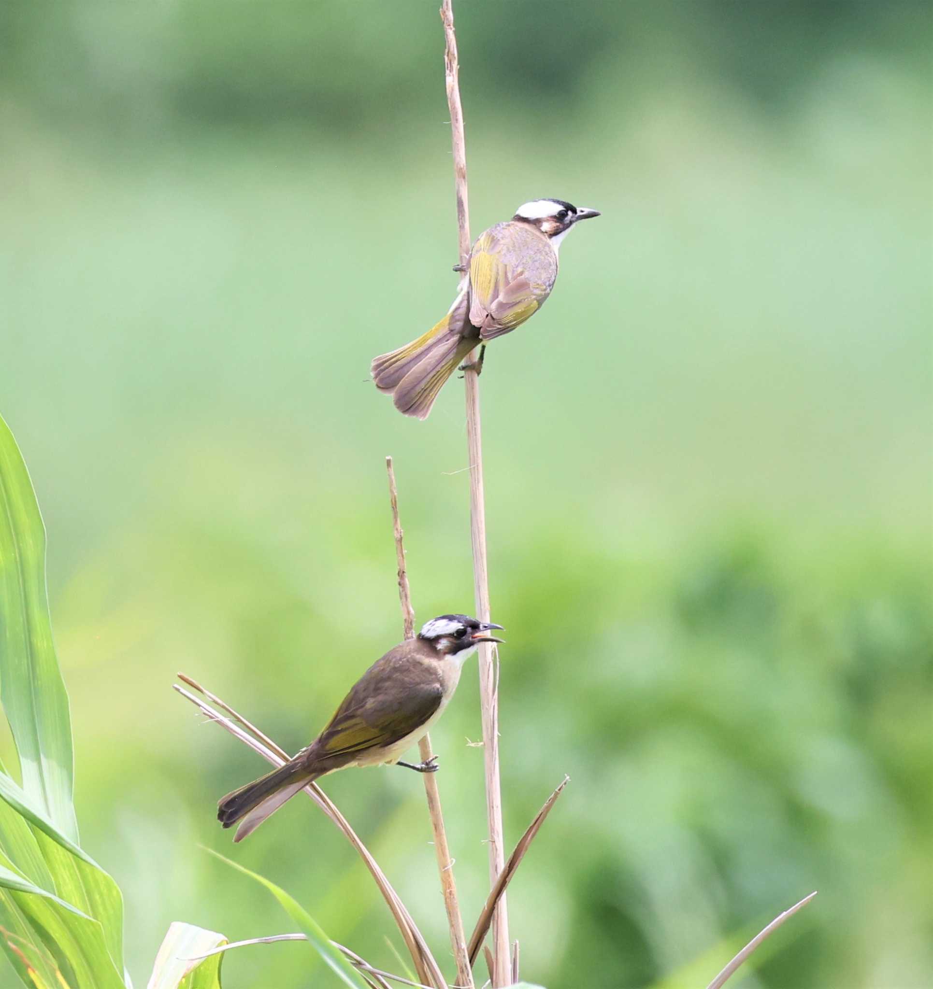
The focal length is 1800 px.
The thin tan stem located at 508,877 sits eighty-six centimetres from the camera.
As the crow flies, the spot at pixel 418,657 to the spot at pixel 409,698 is three centimetres.
From the thin tan stem located at 508,877 to the white-headed bulbul located at 371,718 it is nineteen centimetres.
